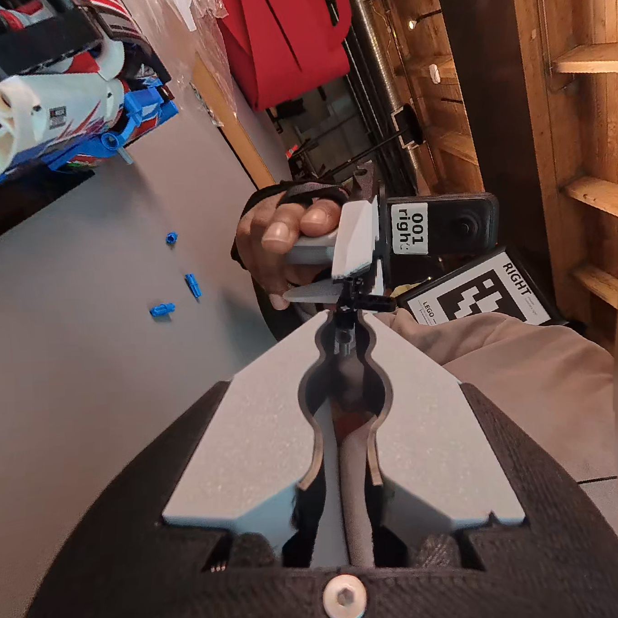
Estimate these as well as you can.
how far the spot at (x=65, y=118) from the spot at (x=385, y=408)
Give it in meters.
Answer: About 0.142 m.
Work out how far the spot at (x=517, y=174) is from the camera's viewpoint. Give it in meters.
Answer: Somewhere near 4.224 m.
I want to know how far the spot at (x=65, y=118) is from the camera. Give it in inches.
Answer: Looks like 5.5 in.
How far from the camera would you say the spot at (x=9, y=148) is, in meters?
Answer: The camera is 0.116 m from the spot at (x=9, y=148).
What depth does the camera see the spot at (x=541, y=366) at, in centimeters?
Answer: Somewhere near 36.9 cm.
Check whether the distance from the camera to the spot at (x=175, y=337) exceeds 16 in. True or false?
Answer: false
